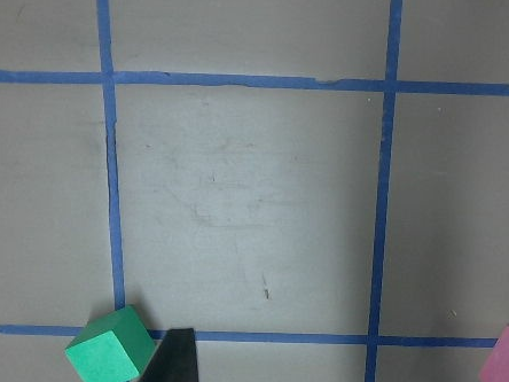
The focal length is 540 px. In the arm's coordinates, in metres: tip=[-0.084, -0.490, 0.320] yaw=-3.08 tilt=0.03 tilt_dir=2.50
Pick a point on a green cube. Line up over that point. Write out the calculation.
Green cube: pixel (111, 351)
Spot straight below the gripper: (331, 169)
Gap right in the image ≈ -0.190 m
Gap up in the image ≈ -0.147 m
Image right, in the arm's axes = (cos(yaw), sin(yaw)) = (cos(-3.08), sin(-3.08)) = (-0.998, -0.062)
Image up, in the arm's axes = (-sin(yaw), cos(yaw)) = (0.062, -0.998)
Move = gap right × image right + gap up × image up = -0.190 × (-0.998, -0.062) + (-0.147) × (0.062, -0.998) = (0.181, 0.158) m
Goal = tip + move = (-0.084, -0.490) + (0.181, 0.158) = (0.097, -0.332) m
Distance to move = √(0.181² + 0.158²) = 0.240 m
Lined up already (within 0.02 m)? 0.240 ≥ 0.02, so no
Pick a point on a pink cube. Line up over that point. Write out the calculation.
Pink cube: pixel (499, 374)
Spot straight below the gripper: (331, 169)
Gap right in the image ≈ 0.152 m
Gap up in the image ≈ -0.189 m
Image right, in the arm's axes = (cos(yaw), sin(yaw)) = (cos(-3.08), sin(-3.08)) = (-0.998, -0.062)
Image up, in the arm's axes = (-sin(yaw), cos(yaw)) = (0.062, -0.998)
Move = gap right × image right + gap up × image up = 0.152 × (-0.998, -0.062) + (-0.189) × (0.062, -0.998) = (-0.163, 0.179) m
Goal = tip + move = (-0.084, -0.490) + (-0.163, 0.179) = (-0.247, -0.311) m
Distance to move = √((-0.163)² + 0.179²) = 0.242 m
Lined up already (within 0.02 m)? 0.242 ≥ 0.02, so no
